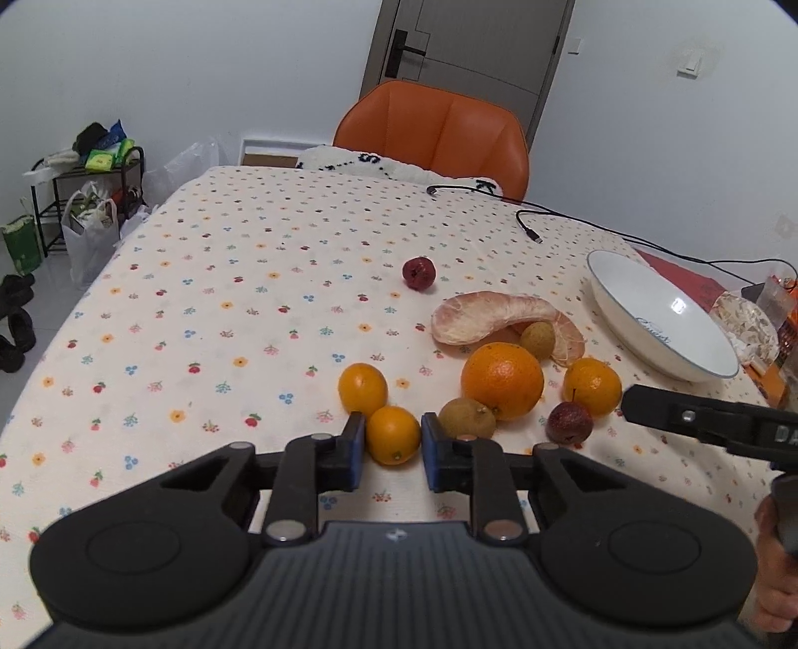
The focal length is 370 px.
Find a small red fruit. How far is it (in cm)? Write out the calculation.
Position in the image: (417, 271)
Edge pixels: (412, 259), (427, 288)
Size in the image = √((427 − 412)² + (288 − 259)²) = 33 px
Actual size ≈ 2.4 cm
Distance from the camera = focal length × actual size ÷ size in the image = 370 × 2.4 ÷ 33 = 26.9 cm
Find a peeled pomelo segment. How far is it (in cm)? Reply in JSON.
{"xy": [467, 318], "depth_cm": 22.6}
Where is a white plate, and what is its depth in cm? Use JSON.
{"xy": [655, 318], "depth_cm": 34.2}
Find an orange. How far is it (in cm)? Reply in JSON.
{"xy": [502, 377], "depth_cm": 17.2}
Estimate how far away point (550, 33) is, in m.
1.22
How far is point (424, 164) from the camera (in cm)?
85.9
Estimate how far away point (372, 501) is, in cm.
14.3
